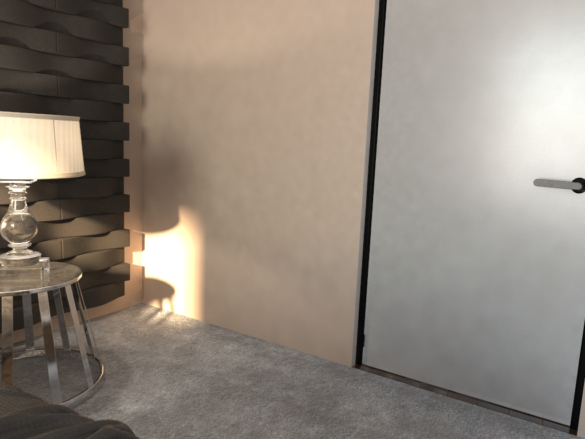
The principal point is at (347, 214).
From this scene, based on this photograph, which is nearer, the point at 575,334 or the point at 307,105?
the point at 575,334

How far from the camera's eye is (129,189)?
9.61ft

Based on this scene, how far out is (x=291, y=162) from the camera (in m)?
2.47

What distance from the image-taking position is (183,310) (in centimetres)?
294

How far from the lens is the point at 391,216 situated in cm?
230

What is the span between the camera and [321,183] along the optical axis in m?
2.39

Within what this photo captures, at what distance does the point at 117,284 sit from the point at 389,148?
1766 millimetres

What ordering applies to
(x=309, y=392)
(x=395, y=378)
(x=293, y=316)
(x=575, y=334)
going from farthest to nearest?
(x=293, y=316) > (x=395, y=378) > (x=309, y=392) > (x=575, y=334)

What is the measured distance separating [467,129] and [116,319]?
7.11 feet

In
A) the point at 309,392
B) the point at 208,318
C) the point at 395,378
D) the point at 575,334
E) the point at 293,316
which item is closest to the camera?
the point at 575,334

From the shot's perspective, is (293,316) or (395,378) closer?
(395,378)

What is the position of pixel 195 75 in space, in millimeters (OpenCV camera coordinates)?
(-823, -751, 2712)

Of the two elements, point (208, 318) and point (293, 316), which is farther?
point (208, 318)

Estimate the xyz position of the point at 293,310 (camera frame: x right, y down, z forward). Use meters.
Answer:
(-0.27, 0.49, 2.55)

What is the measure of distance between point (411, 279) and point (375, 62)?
0.99 metres

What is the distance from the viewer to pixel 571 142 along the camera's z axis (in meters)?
1.90

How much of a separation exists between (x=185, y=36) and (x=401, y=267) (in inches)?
66.8

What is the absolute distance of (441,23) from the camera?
2.09m

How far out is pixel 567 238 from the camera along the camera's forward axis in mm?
1946

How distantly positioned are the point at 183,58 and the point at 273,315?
1471mm

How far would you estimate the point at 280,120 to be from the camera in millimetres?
2471

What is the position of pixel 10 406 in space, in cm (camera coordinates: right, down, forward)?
(-59, 33, 87)

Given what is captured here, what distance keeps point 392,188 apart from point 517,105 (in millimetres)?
635
